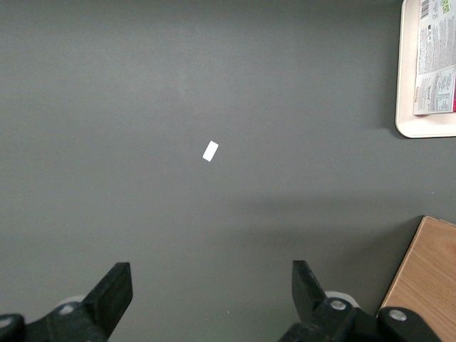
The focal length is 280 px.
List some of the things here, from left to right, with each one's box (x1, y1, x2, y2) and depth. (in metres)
- small white paper piece: [202, 141, 219, 162], 0.546 m
- brown wooden box: [382, 217, 456, 342], 0.497 m
- white tray: [396, 0, 456, 138], 0.521 m

